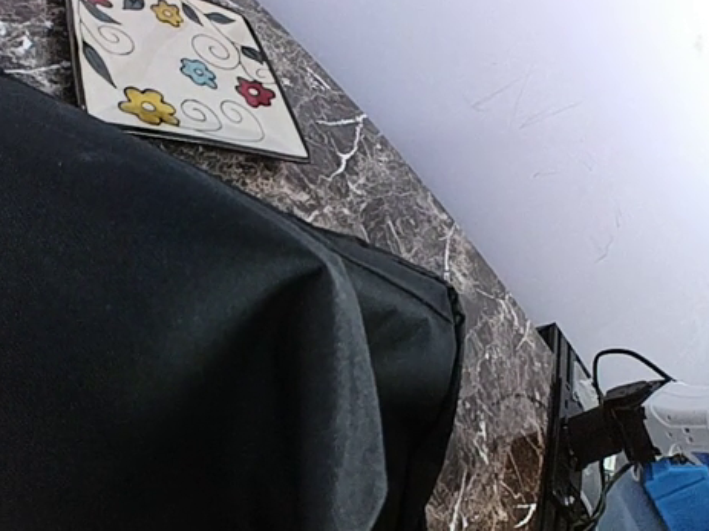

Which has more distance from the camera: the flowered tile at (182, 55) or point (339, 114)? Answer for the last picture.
Point (339, 114)

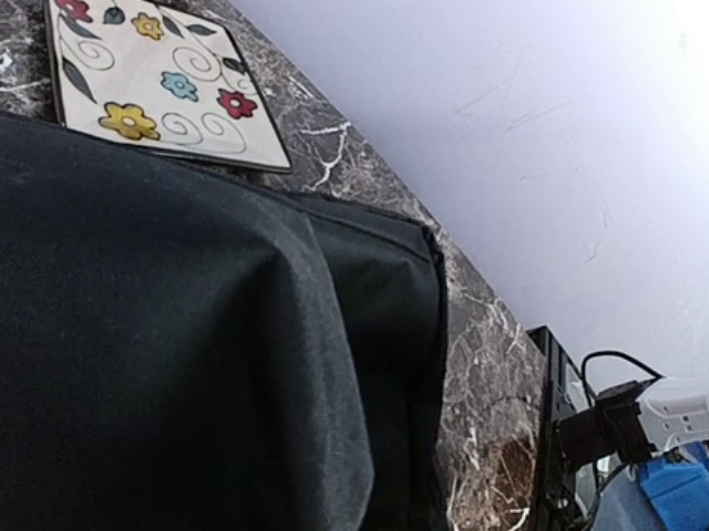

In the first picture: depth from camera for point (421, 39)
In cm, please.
Roughly 64.6 centimeters

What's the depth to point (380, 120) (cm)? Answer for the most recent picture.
Roughly 70.3 centimeters

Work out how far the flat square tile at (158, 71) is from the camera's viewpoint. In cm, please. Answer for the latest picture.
Roughly 40.7 centimeters

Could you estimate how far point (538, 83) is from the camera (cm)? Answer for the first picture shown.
Roughly 62.4 centimeters

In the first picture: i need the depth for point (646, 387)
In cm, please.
Roughly 50.3 centimeters

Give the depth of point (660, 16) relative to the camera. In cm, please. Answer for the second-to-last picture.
Roughly 53.1 centimeters

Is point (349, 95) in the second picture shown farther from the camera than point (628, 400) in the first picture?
Yep

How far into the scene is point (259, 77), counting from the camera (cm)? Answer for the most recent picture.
Roughly 54.2 centimeters

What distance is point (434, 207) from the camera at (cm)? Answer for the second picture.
Roughly 73.4 centimeters

